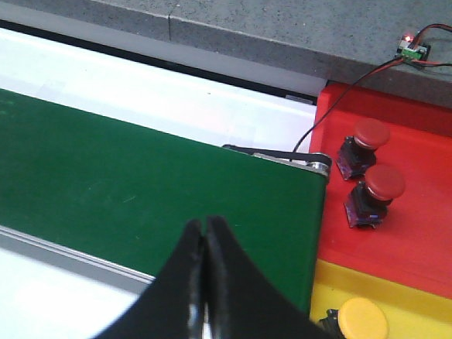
Q1. what move, relative to the hand itself, reaches the red tray at (408,251)
Use inches. Roughly is fine.
A1. 8 inches to the right, then 7 inches down, then 10 inches forward

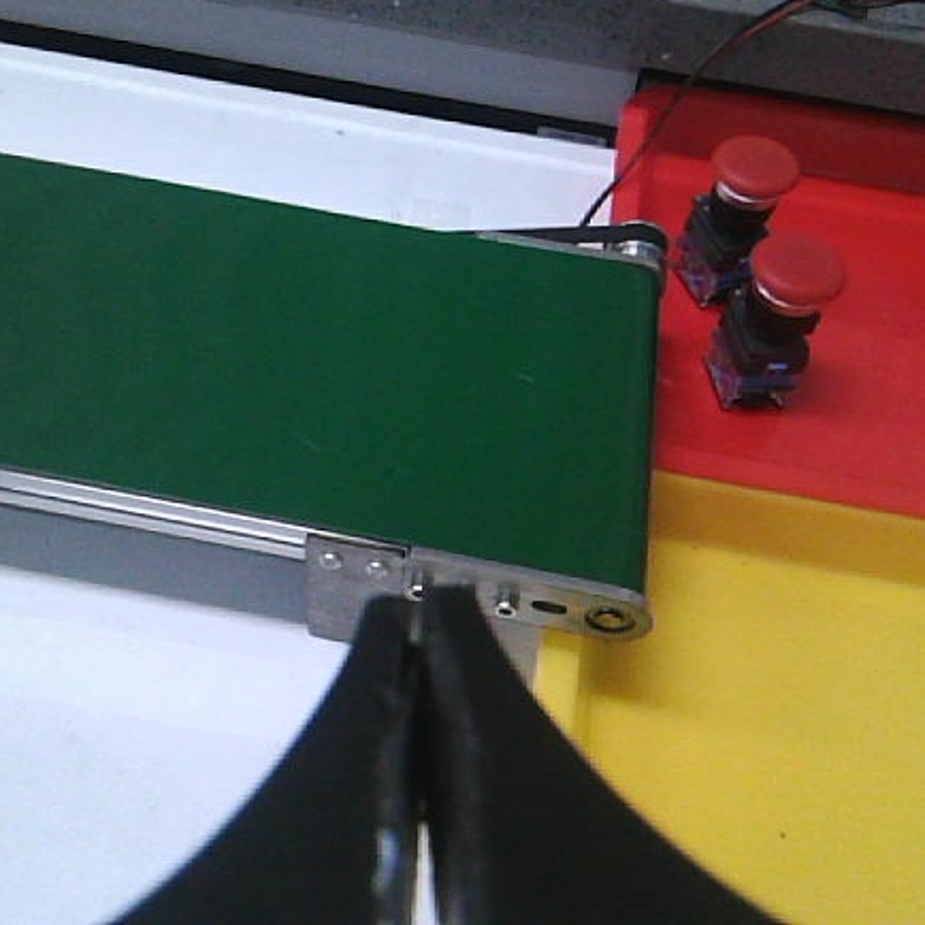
Q2. what move, relative to the hand itself, reaches the red button at (755,167)
Use inches. Roughly is fine.
A2. 6 inches to the right, then 0 inches up, then 14 inches forward

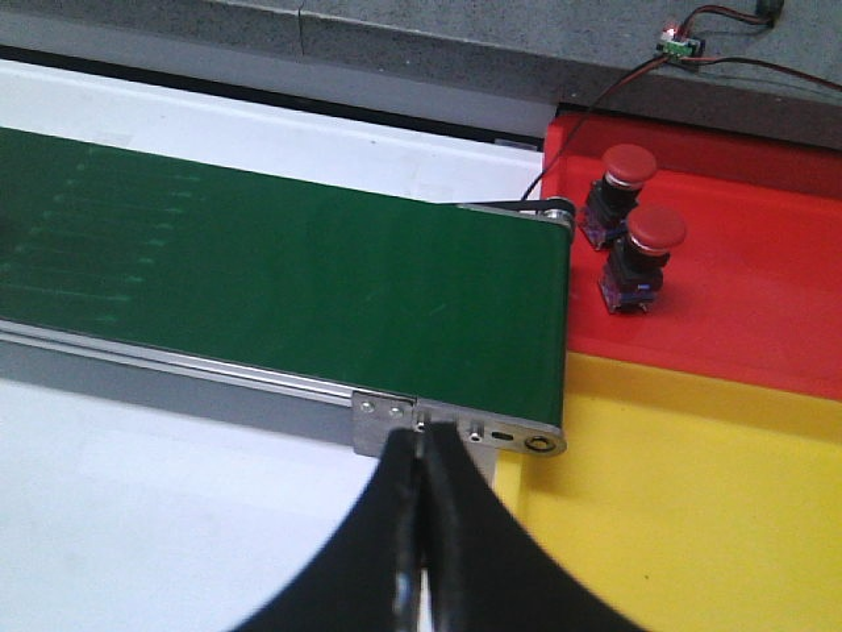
Q3. what move, relative to the hand itself, reaches the red button at (629,163)
Use inches. Roughly is fine.
A3. 6 inches to the right, then 0 inches up, then 14 inches forward

